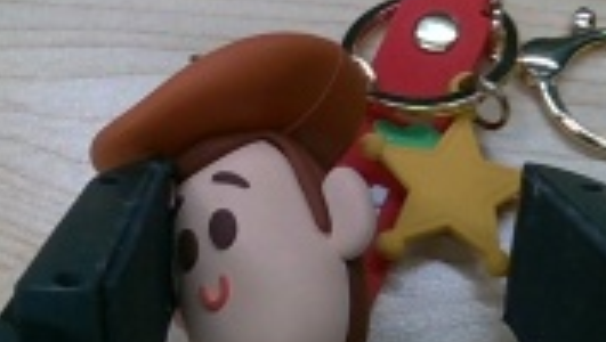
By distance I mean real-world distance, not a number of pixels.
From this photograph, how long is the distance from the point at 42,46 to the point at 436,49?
75 millimetres

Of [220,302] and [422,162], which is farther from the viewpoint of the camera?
[422,162]

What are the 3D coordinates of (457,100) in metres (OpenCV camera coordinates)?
(0.024, -0.011, 0.119)

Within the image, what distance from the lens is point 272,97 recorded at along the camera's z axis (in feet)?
0.295

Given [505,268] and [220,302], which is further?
[505,268]

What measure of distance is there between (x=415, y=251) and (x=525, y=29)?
4.7 centimetres

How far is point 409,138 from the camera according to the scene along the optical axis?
12.0 centimetres

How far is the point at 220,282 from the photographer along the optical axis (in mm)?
87

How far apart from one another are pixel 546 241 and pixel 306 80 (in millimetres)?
35

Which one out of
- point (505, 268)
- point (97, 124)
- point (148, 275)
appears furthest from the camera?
point (97, 124)

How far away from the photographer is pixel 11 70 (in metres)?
0.142

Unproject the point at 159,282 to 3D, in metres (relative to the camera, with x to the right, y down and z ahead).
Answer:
(-0.017, 0.013, 0.085)

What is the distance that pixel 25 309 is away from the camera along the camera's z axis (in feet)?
0.220

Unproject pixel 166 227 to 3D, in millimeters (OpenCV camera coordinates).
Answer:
(-17, 7, 90)

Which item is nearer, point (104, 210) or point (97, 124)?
point (104, 210)

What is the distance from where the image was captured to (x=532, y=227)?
0.301 ft

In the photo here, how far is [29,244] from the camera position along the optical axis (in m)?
0.126

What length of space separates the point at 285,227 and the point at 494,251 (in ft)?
0.115

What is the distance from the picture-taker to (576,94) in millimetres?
129

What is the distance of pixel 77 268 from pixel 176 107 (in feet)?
0.087

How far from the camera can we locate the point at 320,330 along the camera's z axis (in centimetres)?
9.2

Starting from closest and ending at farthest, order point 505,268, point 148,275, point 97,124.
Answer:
point 148,275
point 505,268
point 97,124

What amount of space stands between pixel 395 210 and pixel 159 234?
0.044 meters
